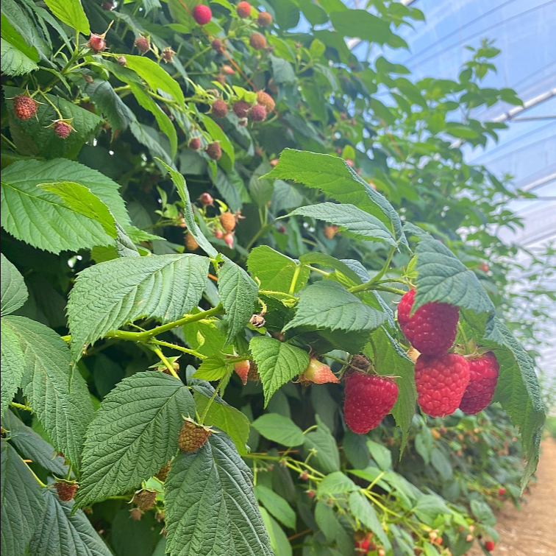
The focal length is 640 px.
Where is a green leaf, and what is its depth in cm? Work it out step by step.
Pixel: (53, 386)
Opposite edges: (23, 317), (78, 468)
Size in the image = sqrt((78 - 23)^2 + (468 - 317)^2) = 161 px
Actual size: about 6.2 cm
Depth = focal length * actual size / size in the image = 640 * 6.2 / 161 = 24.6 cm
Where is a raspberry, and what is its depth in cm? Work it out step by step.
Pixel: (428, 325)
Opposite edges: (398, 304), (453, 342)
Size in the image = sqrt((453 - 398)^2 + (342 - 304)^2) = 67 px
Actual size: about 2.7 cm
Depth = focal length * actual size / size in the image = 640 * 2.7 / 67 = 25.8 cm
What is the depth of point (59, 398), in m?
0.244
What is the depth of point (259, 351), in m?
0.241
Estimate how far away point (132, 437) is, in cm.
25.5
